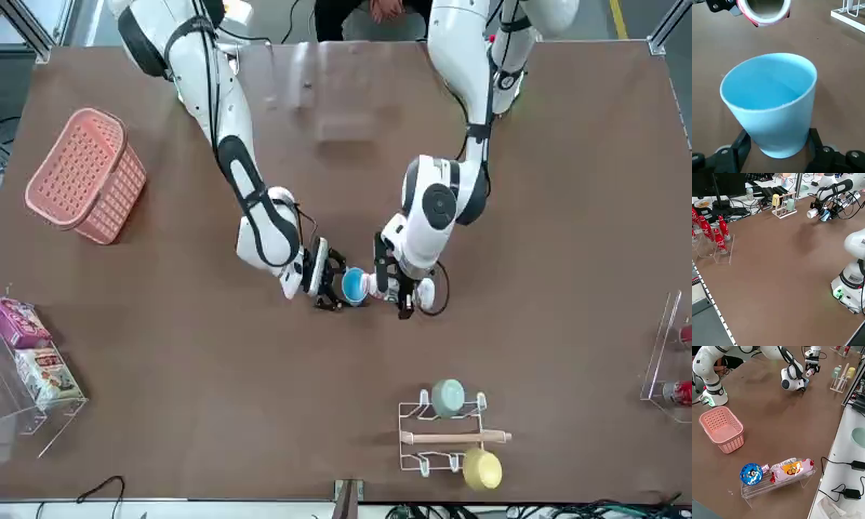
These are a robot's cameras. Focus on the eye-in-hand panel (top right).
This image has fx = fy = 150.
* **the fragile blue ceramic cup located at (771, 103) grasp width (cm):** 7.0
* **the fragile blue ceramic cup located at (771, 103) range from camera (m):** 0.173
